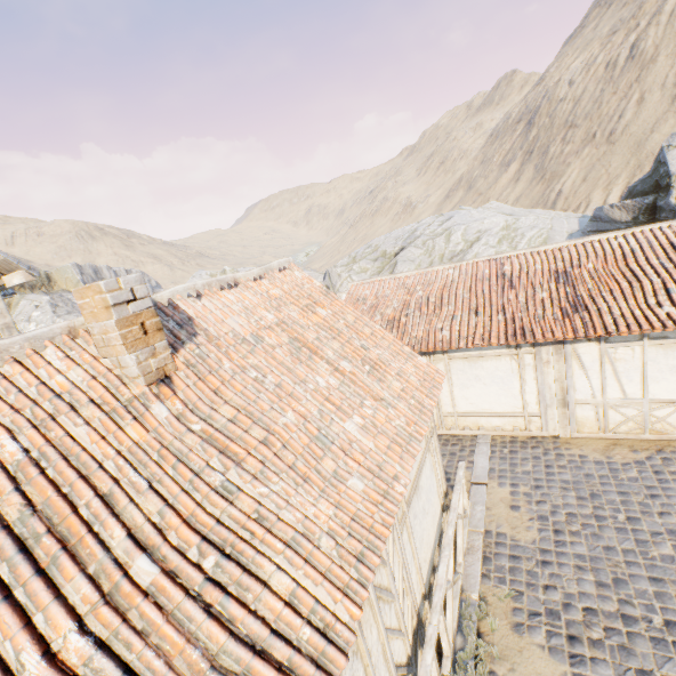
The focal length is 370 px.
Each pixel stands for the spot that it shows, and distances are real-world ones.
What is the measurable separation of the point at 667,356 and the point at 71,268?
168 feet

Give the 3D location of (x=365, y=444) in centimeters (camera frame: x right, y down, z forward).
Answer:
(38, 147, 499)

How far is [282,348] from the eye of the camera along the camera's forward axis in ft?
18.7

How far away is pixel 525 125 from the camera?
55970 millimetres

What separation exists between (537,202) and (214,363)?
1804 inches

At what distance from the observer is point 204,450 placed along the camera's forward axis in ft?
12.4

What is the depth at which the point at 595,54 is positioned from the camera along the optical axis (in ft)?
159

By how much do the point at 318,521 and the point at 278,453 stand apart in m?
0.86

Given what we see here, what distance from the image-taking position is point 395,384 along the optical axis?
258 inches

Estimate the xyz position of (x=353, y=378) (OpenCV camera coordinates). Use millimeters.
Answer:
(247, 677, 6026)

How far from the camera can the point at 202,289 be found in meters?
5.88

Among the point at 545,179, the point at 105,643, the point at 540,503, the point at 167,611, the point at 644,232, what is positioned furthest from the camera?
the point at 545,179

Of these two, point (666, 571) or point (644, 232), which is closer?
point (666, 571)

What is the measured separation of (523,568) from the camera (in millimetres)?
6446

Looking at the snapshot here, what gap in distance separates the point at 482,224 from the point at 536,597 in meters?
20.9

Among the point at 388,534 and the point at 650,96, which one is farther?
the point at 650,96

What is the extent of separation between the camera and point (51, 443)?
123 inches

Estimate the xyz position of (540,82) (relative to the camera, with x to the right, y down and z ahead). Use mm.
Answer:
(33036, -41624, 60998)

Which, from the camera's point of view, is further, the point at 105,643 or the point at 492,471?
the point at 492,471

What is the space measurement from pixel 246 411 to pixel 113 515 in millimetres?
1773

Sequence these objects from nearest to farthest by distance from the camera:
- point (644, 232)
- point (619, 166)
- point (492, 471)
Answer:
point (492, 471), point (644, 232), point (619, 166)

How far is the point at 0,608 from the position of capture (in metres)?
2.24

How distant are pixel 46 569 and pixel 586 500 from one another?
29.2ft
